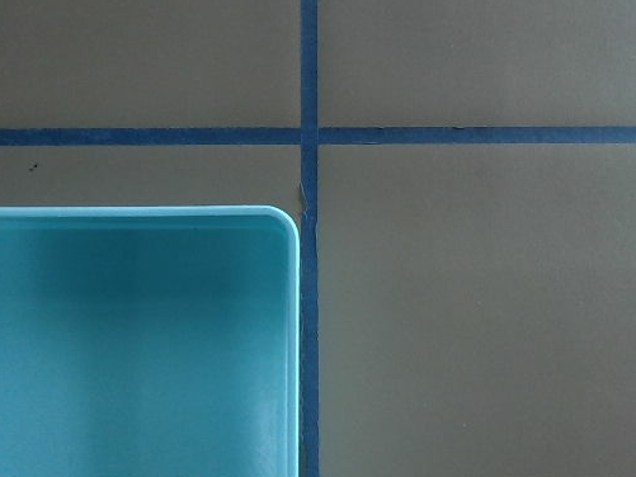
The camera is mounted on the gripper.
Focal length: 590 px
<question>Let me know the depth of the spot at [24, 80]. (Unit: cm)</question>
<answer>Around 35.3 cm.</answer>
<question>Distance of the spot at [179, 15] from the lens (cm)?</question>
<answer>The spot at [179, 15] sits about 35.0 cm away.</answer>
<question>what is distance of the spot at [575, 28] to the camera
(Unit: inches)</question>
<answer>I'd say 13.6 in.</answer>
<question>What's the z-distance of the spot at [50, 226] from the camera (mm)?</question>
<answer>350 mm from the camera.</answer>
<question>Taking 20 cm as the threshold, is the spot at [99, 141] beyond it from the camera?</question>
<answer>yes</answer>
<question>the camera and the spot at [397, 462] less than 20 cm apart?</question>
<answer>no</answer>
